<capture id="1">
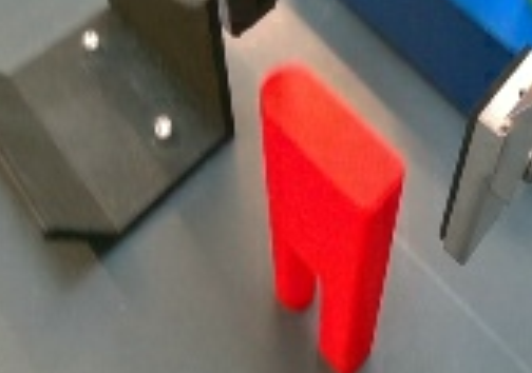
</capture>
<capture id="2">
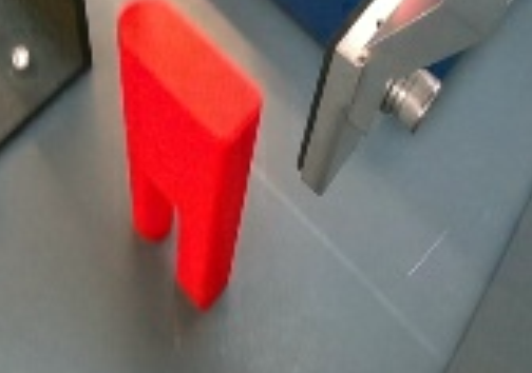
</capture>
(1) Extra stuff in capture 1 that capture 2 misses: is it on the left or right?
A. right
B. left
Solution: B. left
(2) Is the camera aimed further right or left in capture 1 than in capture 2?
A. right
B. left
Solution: B. left
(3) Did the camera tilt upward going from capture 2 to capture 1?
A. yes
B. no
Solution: A. yes
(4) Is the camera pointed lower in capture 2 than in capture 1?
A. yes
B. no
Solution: A. yes
